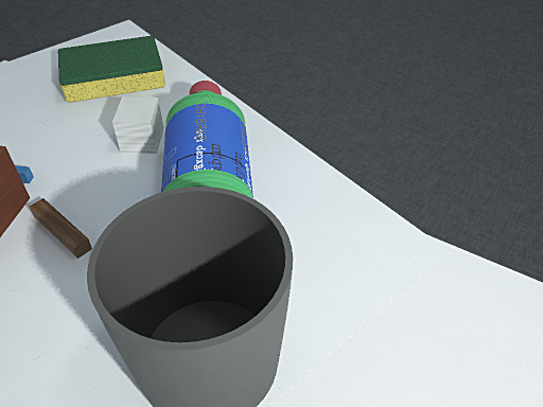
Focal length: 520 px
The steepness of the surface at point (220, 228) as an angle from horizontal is 87°.
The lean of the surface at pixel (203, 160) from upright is 90°.
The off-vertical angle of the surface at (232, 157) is 52°.
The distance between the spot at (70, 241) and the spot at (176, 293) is 10.2 cm.
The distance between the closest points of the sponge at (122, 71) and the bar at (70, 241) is 14.9 cm.
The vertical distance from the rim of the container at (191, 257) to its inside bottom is 10.4 cm.
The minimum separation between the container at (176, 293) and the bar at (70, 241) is 8.7 cm.
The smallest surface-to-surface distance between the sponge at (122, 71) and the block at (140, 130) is 5.7 cm.
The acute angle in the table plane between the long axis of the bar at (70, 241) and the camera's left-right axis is 42°.
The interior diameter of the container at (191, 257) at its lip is 9.5 cm.
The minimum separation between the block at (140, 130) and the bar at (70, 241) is 8.4 cm.
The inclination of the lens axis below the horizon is 46°.
